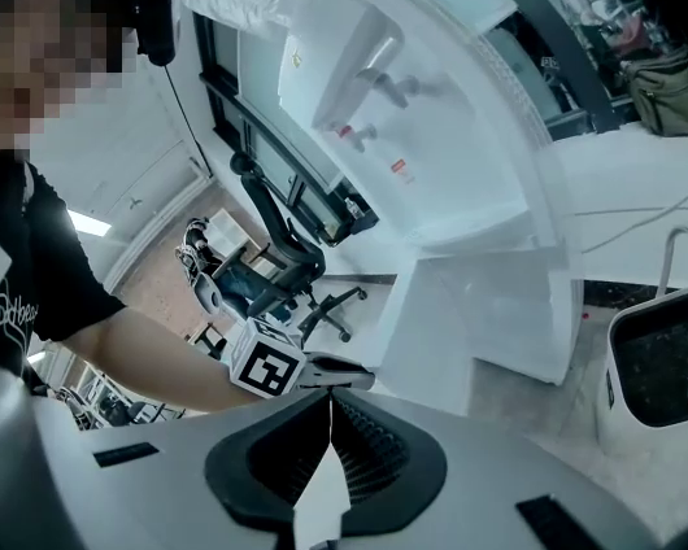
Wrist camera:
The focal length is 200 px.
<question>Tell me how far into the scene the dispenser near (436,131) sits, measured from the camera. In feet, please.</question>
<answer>roughly 0.7 ft</answer>
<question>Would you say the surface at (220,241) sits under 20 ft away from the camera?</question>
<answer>yes</answer>
